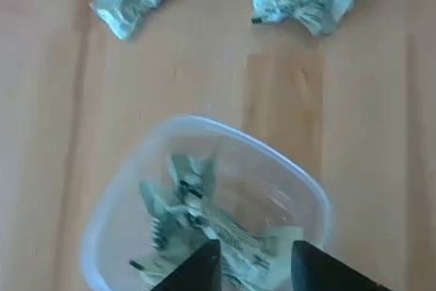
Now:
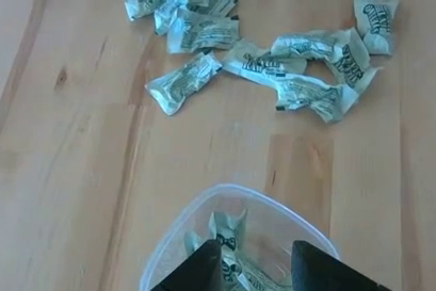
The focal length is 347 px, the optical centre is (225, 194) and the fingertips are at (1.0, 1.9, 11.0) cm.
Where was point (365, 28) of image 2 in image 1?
out of view
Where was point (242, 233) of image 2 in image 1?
[212, 179]
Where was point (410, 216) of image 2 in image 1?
[417, 149]
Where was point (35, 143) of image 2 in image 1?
out of view
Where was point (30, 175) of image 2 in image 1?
out of view
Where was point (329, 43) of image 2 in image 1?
out of view
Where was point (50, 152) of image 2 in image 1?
out of view
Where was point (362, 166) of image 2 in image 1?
[360, 89]
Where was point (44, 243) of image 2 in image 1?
out of view
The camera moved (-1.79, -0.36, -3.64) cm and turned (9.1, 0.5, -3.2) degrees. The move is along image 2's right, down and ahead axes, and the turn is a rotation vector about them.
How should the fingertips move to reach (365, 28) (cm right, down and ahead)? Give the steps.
In image 1: out of view, so can't triangulate
Estimated depth ≈ 25.0 cm
Right of the camera ≈ 10.2 cm
Down from the camera ≈ -12.2 cm
From the fingertips = (right, down, depth) - fingertips = (10.2, -12.2, 25.0) - (1.0, 1.9, 11.0) = (9.2, -14.1, 14.0) cm
Is that point where the fingertips would close? no
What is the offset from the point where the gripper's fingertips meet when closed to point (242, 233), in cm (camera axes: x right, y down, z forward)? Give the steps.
In image 1: (212, 179)
Lens distortion: small
Without the rotation = (212, 179) rotated by (-9.1, -0.5, 3.2) degrees = (208, 233)
Disparity in x = 208 - 242 = -34 px
Pixels from centre = 208 - 225 = -17 px
Depth = (focal length * move right - pixels from centre * move ahead) / disparity = (347 * (-1.79) - (-17) * (-3.64)) / (-34) = (-621.13 - 61.88) / (-34) = -683.01 / (-34) = 20.1 cm
Right of the camera = (x - centre x) * depth / focal length = (242 - 225) * 20.1 / 347 = 1.0 cm
Down from the camera = (y - centre y) * depth / focal length = (233 - 194) * 20.1 / 347 = 2.3 cm
From the fingertips = (right, down, depth) - fingertips = (1.0, 2.3, 20.1) - (1.0, 1.9, 11.0) = (0.0, 0.4, 9.1) cm
Is that point where the fingertips would close? no
